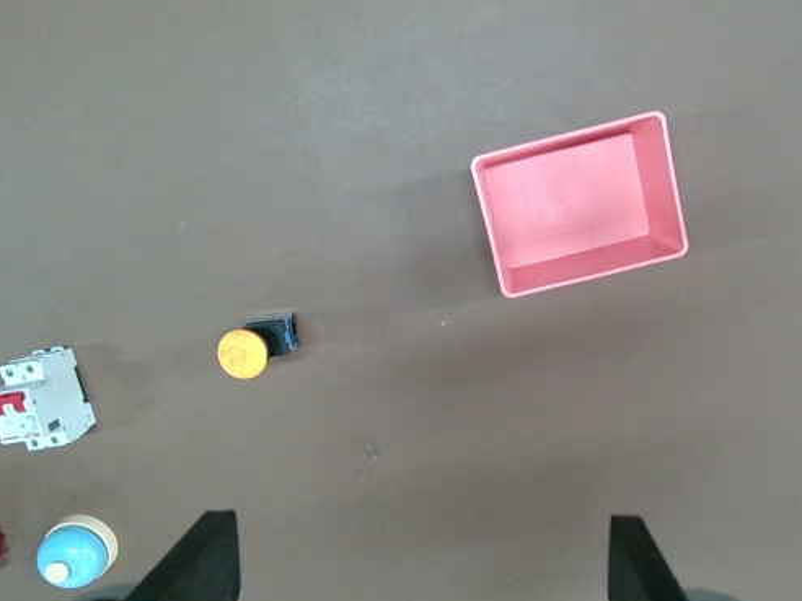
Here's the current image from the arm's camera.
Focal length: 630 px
### Would a small move of the gripper to the camera's left take it farther from the yellow button at (242, 347)?
no

### Want the yellow button at (242, 347) farther from the image centre? Push it from which side, right or left?
right

